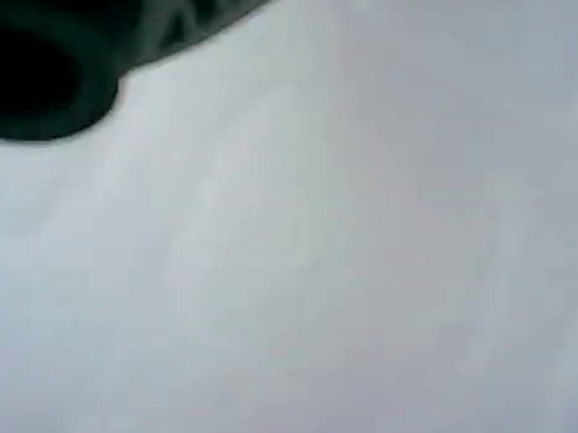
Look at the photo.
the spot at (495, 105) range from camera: 20cm.
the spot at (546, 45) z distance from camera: 19cm.
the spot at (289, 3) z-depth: 19cm.
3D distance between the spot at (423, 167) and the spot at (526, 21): 6cm.
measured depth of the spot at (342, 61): 19cm.
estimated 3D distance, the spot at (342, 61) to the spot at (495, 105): 6cm.
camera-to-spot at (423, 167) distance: 21cm.
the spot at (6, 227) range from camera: 22cm.
